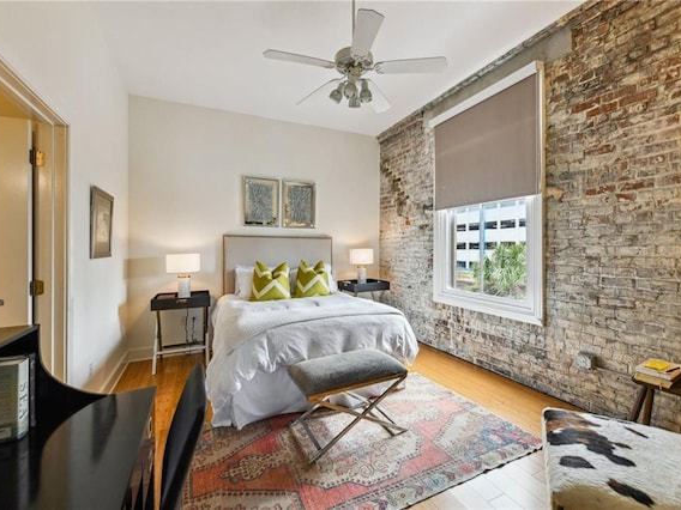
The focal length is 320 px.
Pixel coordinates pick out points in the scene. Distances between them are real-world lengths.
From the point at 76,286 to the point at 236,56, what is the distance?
7.52 ft

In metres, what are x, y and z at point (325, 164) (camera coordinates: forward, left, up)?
(4.67, 0.21, 1.31)

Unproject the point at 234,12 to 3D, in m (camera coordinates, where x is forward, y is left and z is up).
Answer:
(2.39, 0.78, 1.79)

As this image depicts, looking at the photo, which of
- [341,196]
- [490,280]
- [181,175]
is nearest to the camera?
[490,280]

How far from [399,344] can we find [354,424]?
0.85 meters

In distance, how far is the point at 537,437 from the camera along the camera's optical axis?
6.79 feet

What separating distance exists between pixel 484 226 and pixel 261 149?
2950mm

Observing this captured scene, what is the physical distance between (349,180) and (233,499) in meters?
4.06

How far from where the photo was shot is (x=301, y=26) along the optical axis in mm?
2525

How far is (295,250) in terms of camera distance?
439 centimetres

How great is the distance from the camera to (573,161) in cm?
242

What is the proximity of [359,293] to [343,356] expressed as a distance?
105 inches

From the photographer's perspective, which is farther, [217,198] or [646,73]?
[217,198]

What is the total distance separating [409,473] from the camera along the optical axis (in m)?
1.78

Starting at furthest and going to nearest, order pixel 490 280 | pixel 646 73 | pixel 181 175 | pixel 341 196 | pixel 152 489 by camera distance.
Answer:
pixel 341 196
pixel 181 175
pixel 490 280
pixel 646 73
pixel 152 489

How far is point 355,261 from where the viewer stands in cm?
452

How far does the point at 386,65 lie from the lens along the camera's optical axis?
227 cm

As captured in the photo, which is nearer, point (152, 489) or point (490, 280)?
point (152, 489)

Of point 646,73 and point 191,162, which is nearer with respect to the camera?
point 646,73

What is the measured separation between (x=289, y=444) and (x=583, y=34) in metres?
3.57

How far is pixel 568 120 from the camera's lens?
245 centimetres

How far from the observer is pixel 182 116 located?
3921mm

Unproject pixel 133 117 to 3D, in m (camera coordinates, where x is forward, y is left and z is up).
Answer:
(3.71, 2.34, 1.56)
